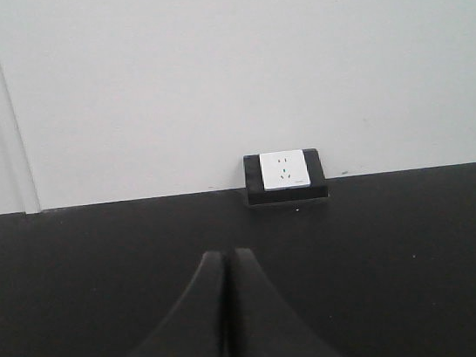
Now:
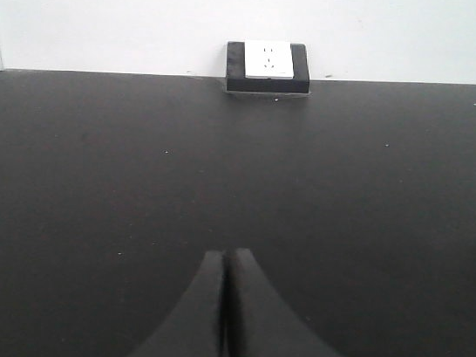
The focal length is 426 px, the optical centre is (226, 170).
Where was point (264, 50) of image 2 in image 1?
[279, 161]
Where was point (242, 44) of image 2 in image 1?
[257, 156]
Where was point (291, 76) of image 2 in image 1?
[308, 183]
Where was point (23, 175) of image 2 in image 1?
[69, 343]
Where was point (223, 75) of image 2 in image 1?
[243, 186]
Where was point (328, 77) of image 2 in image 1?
[343, 173]
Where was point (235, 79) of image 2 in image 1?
[255, 194]
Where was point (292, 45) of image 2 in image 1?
[304, 152]
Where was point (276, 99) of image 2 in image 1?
[297, 208]
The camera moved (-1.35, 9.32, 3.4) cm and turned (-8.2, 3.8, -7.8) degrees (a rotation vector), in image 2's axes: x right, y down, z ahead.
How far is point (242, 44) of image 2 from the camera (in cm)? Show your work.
Match in image 1: (257, 156)
Lens distortion: small
With the camera's turn undone = (257, 156) rotated by (8.2, -3.8, 7.8) degrees = (235, 97)
Disparity in y = 97 − 44 = 53 px
Pixels from centre = 97 − 170 = -73 px
Depth = (focal length × move down − pixels from centre × move ahead) ÷ disparity = (426 × 9.32 − (-73) × 3.4) ÷ 53 = (3970.32 − (-248.2)) ÷ 53 = 4218.52 ÷ 53 = 79.6 cm
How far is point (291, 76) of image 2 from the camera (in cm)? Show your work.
Match in image 1: (308, 183)
Lens distortion: small
With the camera's turn undone = (308, 183) rotated by (8.2, -3.8, 7.8) degrees = (281, 131)
Disparity in y = 131 − 76 = 55 px
Pixels from centre = 131 − 170 = -39 px
Depth = (focal length × move down − pixels from centre × move ahead) ÷ disparity = (426 × 9.32 − (-39) × 3.4) ÷ 55 = (3970.32 − (-132.6)) ÷ 55 = 4102.92 ÷ 55 = 74.6 cm
